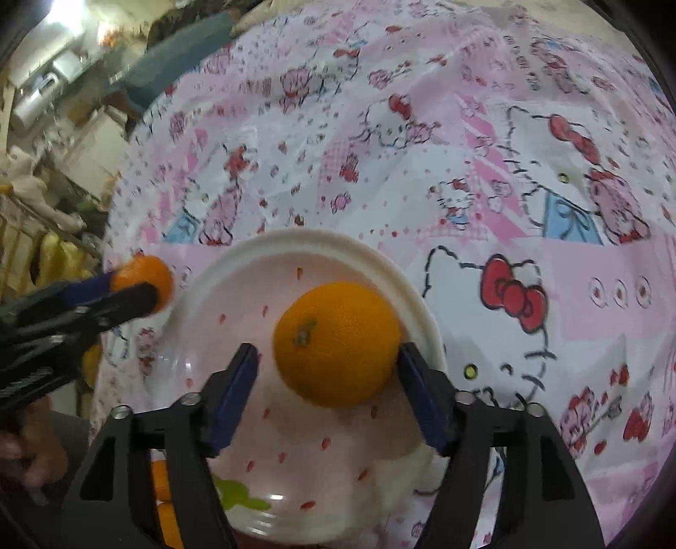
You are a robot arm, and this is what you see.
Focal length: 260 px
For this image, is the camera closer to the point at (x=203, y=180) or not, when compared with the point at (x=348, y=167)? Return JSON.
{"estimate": false}
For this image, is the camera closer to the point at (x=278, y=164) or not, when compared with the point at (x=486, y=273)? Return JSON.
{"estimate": false}
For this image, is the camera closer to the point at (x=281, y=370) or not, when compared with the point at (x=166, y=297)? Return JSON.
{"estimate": true}
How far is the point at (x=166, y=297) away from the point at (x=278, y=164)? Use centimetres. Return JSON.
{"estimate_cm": 14.6}
